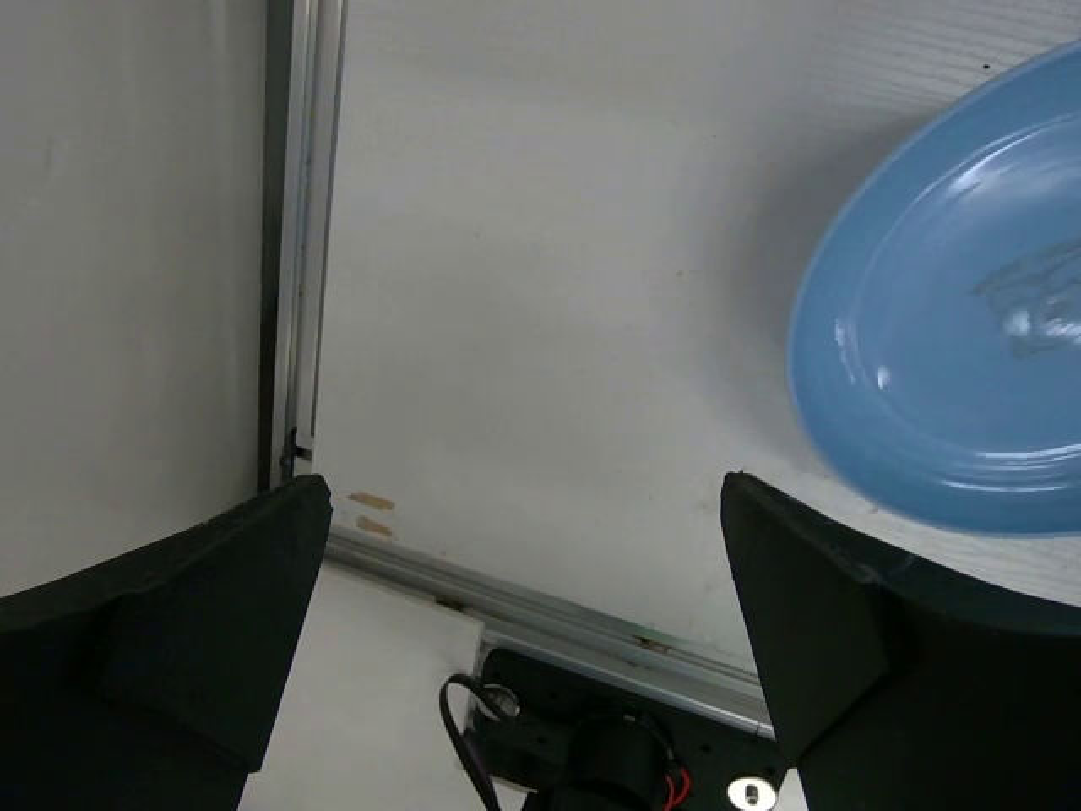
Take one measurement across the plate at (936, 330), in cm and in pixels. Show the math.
Real size: about 17.9 cm
Opposite edges: (934, 122), (934, 522)
Apparent size = 522 - 122 = 400 px
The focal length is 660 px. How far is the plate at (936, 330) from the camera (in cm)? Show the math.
Depth = focal length * real size / apparent size = 660 * 17.9 / 400 = 29.5 cm
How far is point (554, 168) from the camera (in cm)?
33.4
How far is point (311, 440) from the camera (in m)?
0.43
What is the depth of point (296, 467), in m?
0.45
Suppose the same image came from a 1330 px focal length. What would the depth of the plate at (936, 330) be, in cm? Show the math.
Depth = focal length * real size / apparent size = 1330 * 17.9 / 400 = 59.5 cm
